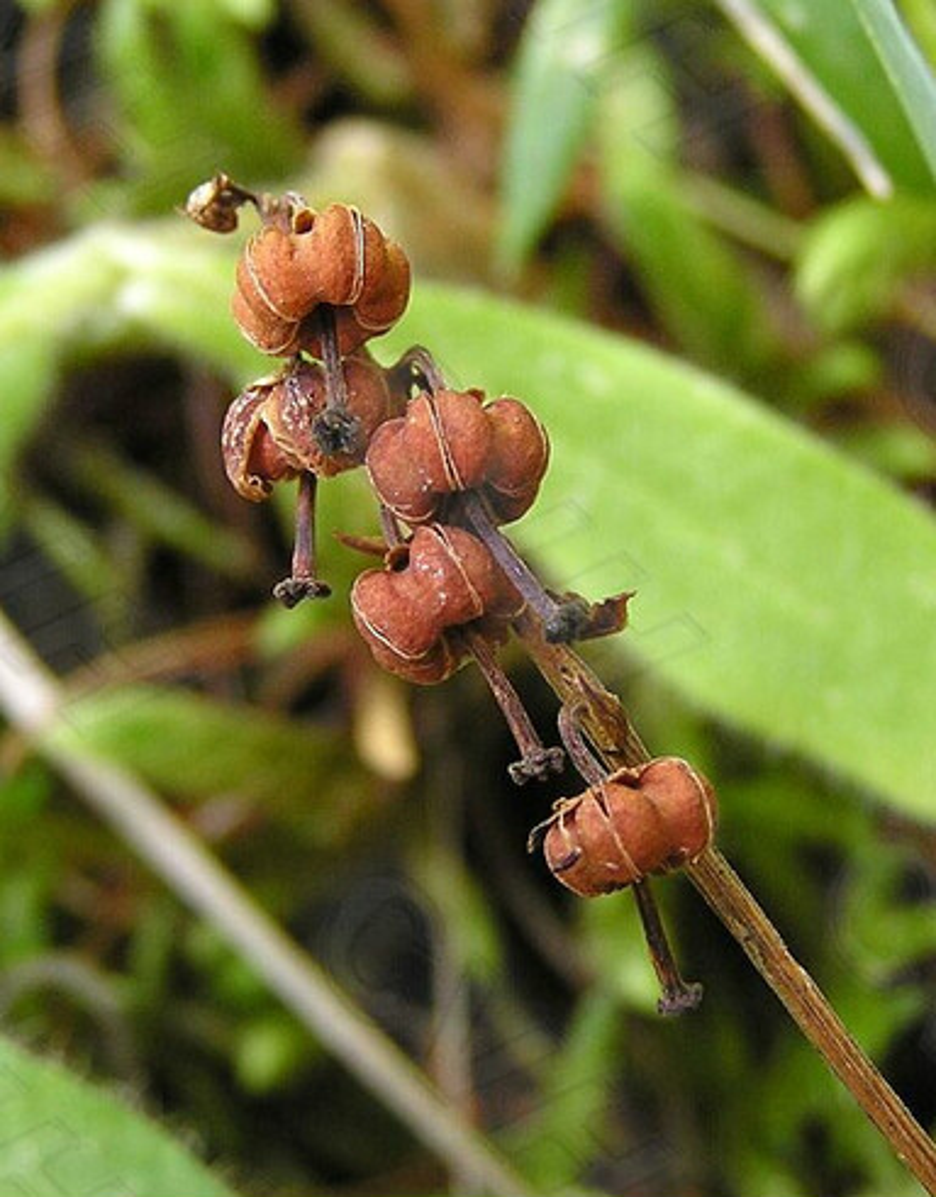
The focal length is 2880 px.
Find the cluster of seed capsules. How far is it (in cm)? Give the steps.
Location: (425, 508)
Edge pixels: (220, 176), (649, 873)
Span in the image = √((649 − 220)² + (873 − 176)²) = 818 px
Physical span ≈ 2.4 cm
Distance = focal length × physical span ÷ span in the image = 2880 × 2.4 ÷ 818 = 8.4 cm
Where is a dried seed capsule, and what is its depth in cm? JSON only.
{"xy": [630, 827], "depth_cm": 8.4}
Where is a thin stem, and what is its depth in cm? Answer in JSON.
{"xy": [515, 717], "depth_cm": 8.6}
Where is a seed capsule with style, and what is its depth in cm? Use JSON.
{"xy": [459, 457], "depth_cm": 8.5}
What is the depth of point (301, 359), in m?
0.088
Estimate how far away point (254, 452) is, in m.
0.089
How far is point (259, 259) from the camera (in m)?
0.086
